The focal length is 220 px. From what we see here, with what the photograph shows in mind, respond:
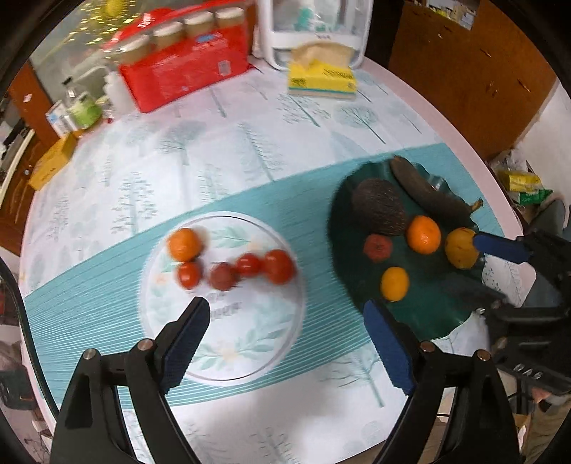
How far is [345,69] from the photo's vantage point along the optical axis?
33.1 centimetres

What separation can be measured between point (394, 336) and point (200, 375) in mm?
211

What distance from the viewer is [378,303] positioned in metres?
0.102

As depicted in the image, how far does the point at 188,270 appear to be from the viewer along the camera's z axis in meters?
0.219

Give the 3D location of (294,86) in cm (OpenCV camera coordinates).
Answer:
(2.0, -30.0, 34.8)

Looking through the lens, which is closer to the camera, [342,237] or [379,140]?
[342,237]

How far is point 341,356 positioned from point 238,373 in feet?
0.362

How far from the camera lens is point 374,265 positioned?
0.771ft

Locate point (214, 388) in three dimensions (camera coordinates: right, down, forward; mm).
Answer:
(-76, 159, 191)

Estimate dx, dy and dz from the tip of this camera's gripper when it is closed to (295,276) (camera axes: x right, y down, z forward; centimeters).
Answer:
(1.2, 0.4, 10.9)

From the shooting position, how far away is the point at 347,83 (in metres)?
0.328

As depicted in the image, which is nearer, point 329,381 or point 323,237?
point 329,381

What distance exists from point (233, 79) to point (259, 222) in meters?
0.397

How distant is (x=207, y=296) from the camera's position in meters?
0.230

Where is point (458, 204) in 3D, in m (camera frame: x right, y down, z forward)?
(0.240, -0.051, 0.230)

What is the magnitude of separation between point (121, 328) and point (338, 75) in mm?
545

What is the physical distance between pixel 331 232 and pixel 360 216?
0.036m

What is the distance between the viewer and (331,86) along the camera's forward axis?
0.340m

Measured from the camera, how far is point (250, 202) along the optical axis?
0.274m

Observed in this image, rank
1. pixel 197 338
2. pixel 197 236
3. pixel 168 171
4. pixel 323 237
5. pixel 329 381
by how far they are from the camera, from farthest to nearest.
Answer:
pixel 168 171, pixel 323 237, pixel 197 236, pixel 329 381, pixel 197 338

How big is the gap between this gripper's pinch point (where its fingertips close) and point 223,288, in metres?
0.105

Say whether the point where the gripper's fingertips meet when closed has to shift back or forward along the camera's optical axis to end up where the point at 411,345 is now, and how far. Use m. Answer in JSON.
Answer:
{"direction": "back", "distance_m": 0.060}

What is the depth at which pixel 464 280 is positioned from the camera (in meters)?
0.217

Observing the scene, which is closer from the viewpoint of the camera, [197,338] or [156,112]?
[197,338]

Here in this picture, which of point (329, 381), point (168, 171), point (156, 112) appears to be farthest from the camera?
point (156, 112)

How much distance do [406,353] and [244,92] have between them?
0.489m

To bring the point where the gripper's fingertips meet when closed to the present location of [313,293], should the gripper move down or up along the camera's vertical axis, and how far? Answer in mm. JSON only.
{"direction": "down", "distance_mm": 21}
